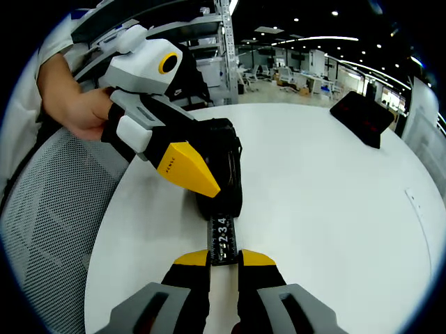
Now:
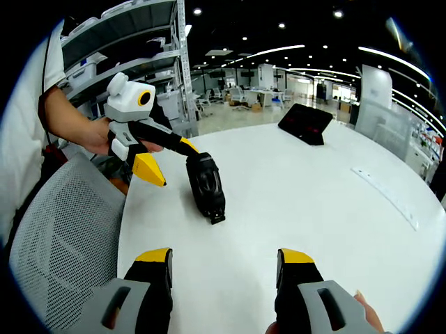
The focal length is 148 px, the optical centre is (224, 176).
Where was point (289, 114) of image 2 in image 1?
[343, 102]
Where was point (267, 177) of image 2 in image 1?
[311, 176]
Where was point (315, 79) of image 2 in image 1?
[366, 77]
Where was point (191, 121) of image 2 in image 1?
[232, 90]
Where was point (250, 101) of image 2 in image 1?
[299, 85]
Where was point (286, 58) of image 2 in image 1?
[338, 48]
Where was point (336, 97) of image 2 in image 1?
[385, 102]
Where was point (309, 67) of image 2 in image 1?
[362, 63]
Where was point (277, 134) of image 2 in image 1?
[329, 121]
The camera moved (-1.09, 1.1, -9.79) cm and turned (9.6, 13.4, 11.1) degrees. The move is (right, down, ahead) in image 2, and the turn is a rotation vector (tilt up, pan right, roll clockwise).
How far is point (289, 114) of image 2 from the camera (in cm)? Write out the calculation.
Match in image 1: (343, 102)
Lens distortion: too large to triangulate
Depth by eye ≈ 57.0 cm
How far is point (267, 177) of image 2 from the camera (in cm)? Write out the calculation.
Match in image 1: (311, 176)
Lens distortion: too large to triangulate
Depth by eye ≈ 31.5 cm
